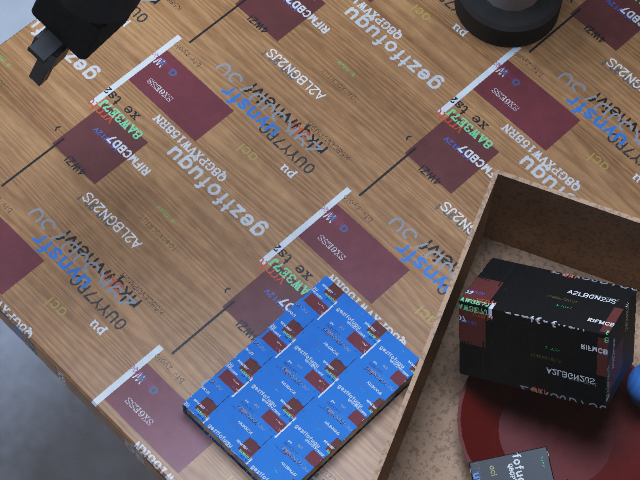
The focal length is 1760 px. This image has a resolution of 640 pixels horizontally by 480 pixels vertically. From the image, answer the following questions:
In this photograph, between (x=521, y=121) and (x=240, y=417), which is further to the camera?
(x=521, y=121)

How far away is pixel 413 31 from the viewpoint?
5.797ft

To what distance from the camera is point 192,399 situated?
5.084 feet

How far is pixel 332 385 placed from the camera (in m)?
1.560

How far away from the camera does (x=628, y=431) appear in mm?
1557

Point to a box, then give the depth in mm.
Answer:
[547, 332], 1471 mm

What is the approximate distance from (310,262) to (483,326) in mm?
211

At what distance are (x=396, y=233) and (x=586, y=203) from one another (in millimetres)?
201

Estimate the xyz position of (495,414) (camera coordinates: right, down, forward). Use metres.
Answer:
(0.156, 0.155, 1.564)

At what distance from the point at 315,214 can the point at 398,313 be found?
0.420ft

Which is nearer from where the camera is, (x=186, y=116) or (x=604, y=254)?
(x=604, y=254)

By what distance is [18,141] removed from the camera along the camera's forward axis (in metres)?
1.691

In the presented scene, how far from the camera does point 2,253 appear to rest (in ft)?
5.360

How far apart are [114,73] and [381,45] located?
26.7 centimetres

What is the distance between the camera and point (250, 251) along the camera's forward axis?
164.3 cm

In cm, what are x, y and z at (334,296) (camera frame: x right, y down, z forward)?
(1.3, 5.1, 160.2)

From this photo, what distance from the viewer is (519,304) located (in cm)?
148.9

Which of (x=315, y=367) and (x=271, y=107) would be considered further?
(x=271, y=107)
